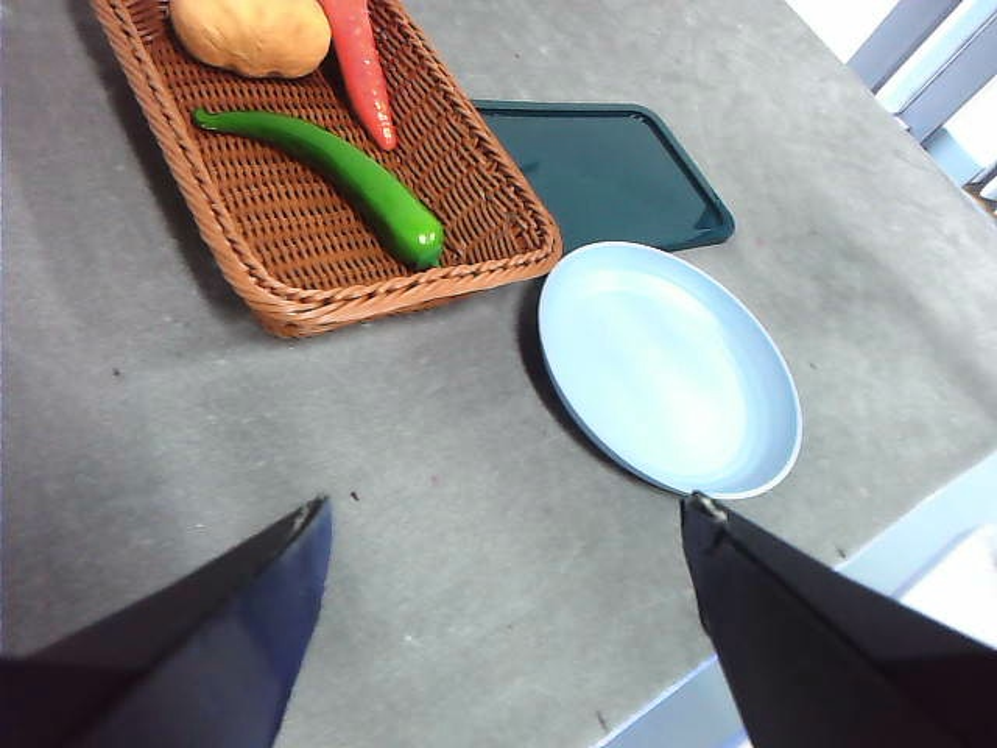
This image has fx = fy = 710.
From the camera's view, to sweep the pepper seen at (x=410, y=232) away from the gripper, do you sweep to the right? no
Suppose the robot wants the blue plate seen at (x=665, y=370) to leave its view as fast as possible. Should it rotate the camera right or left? left
